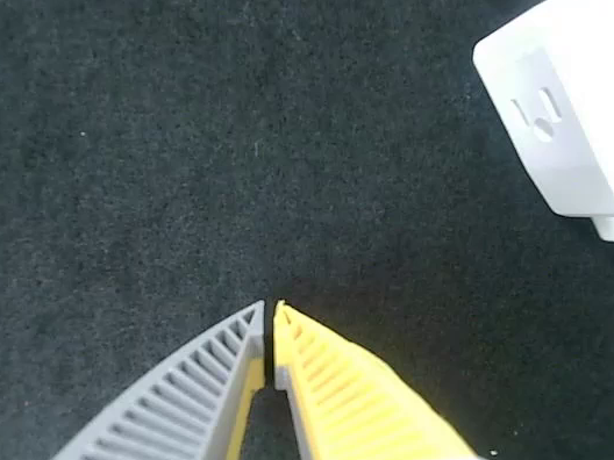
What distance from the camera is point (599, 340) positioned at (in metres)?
0.135

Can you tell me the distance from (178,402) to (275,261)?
5.0cm

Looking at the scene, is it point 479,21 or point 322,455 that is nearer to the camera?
point 322,455

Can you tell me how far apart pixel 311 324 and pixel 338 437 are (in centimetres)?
3.4

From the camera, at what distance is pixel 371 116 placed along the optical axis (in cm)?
13.9

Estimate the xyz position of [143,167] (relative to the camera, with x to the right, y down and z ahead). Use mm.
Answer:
(-42, -16, 137)

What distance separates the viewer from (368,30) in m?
0.141

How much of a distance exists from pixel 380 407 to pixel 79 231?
8.8 cm

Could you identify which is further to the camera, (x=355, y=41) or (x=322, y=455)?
(x=355, y=41)

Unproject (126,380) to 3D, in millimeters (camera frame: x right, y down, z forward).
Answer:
(-45, 38, 132)

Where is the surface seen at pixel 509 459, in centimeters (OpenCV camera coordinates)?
(5.0, 5.7, 13.2)

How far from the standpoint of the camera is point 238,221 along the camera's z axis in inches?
5.34

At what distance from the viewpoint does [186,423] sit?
88 millimetres

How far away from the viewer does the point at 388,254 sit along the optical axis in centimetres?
13.6

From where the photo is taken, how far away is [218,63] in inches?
5.48

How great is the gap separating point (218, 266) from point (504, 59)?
85 millimetres

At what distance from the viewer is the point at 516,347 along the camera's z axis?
0.134 m

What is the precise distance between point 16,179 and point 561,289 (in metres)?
0.142

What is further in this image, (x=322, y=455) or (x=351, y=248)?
(x=351, y=248)

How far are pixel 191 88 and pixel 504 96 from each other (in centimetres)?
7.8

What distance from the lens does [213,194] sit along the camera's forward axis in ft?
0.447
